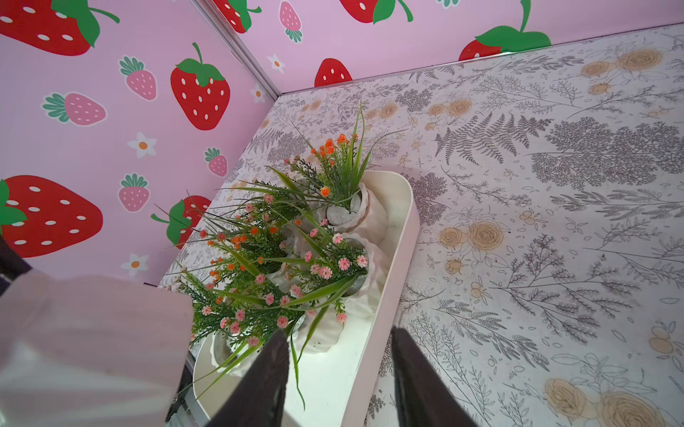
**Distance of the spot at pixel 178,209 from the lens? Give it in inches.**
Close to 29.2 inches.

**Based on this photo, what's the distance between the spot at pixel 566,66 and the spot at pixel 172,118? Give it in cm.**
Around 89.1 centimeters.

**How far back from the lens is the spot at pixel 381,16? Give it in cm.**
I'd say 51.9 centimeters.

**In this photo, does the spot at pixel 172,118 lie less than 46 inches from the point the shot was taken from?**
yes

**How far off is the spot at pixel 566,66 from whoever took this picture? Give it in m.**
The camera is 0.369 meters from the spot at pixel 566,66.

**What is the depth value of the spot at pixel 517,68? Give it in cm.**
Looks like 41.2 centimeters.

